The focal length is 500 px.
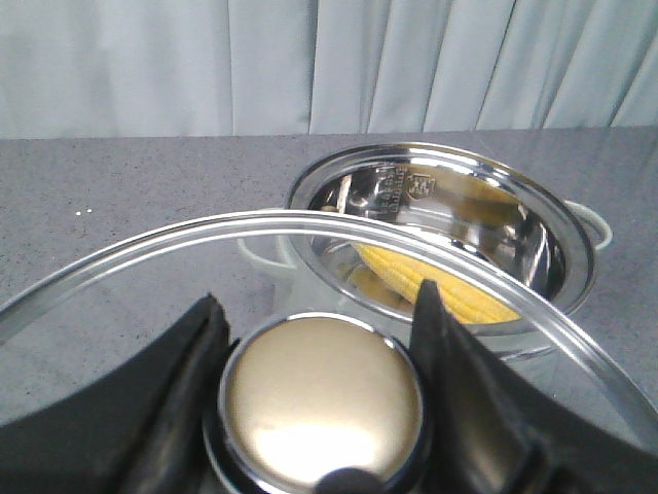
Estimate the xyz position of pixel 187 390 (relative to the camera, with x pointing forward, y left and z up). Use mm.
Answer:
(88, 25, -29)

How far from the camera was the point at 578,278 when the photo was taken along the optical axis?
0.351 m

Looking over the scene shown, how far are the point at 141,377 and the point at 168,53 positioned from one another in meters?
0.654

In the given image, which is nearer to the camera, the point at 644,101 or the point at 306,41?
the point at 306,41

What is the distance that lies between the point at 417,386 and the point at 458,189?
0.411 m

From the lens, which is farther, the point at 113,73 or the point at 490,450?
the point at 113,73

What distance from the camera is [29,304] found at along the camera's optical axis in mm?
158

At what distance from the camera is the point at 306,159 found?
0.718 m

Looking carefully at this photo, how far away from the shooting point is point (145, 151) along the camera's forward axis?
69.4cm

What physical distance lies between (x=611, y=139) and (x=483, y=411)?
917 mm

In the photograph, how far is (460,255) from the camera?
19.4 cm

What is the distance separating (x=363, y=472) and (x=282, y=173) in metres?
0.614

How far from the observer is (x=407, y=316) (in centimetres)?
27.3

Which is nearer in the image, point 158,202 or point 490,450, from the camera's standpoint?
point 490,450

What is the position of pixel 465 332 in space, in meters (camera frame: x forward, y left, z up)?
(0.100, -0.027, -0.022)

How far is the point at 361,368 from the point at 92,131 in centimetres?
70.8

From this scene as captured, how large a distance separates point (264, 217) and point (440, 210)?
32.3cm

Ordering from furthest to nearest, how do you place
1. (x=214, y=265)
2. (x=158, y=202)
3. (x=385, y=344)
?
(x=158, y=202) > (x=214, y=265) > (x=385, y=344)

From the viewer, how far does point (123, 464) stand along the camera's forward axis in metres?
0.064

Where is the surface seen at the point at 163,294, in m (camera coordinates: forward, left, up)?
(0.484, 0.159, -0.067)

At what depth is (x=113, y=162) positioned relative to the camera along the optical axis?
0.665 metres

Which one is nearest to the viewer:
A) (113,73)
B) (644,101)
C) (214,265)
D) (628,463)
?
(628,463)

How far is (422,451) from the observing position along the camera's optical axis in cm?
8.9
